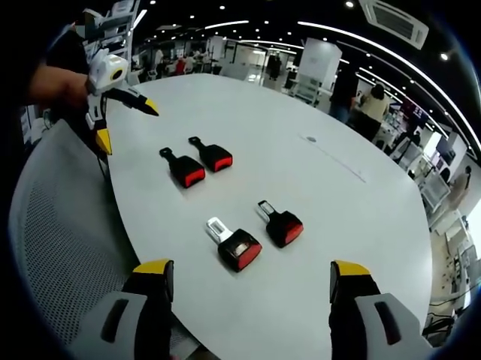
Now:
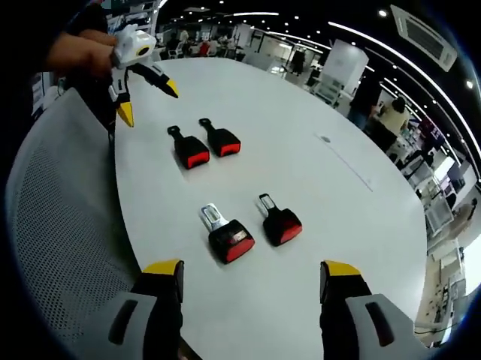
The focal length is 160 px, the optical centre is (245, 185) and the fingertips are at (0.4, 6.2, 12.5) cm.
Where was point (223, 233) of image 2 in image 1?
[231, 244]
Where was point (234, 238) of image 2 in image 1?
[242, 246]
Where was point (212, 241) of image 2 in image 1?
[221, 253]
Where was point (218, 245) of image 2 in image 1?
[228, 255]
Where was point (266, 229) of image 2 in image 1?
[269, 233]
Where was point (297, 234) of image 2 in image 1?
[299, 233]
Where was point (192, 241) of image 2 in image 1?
[202, 255]
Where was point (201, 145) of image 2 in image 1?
[195, 163]
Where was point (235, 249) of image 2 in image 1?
[245, 256]
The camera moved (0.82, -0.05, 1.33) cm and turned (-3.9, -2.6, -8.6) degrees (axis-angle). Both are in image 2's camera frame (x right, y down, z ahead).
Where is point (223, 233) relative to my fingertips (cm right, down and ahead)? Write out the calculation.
In image 1: (231, 244)
Lens distortion: small
Without the rotation = (231, 244) rotated by (3.9, 2.6, 8.6) degrees = (231, 230)
Shift in x = 231 - 223 = 8 px, too small to triangulate
Estimated depth ≈ 20.1 cm
Right of the camera ≈ -2.8 cm
Down from the camera ≈ 6.3 cm
Offset = (right, down, depth) - fingertips = (-2.8, 6.3, 20.1) - (0.4, 6.2, 12.5) = (-3.2, 0.1, 7.6) cm
Is that point where the fingertips would close? no
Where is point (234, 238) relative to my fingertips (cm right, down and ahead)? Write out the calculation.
In image 1: (242, 246)
Lens distortion: small
Without the rotation = (242, 246) rotated by (3.9, 2.6, 8.6) degrees = (241, 233)
Shift in x = 241 - 234 = 7 px, too small to triangulate
Estimated depth ≈ 19.9 cm
Right of the camera ≈ -1.4 cm
Down from the camera ≈ 6.8 cm
Offset = (right, down, depth) - fingertips = (-1.4, 6.8, 19.9) - (0.4, 6.2, 12.5) = (-1.8, 0.6, 7.4) cm
Is that point where the fingertips would close? no
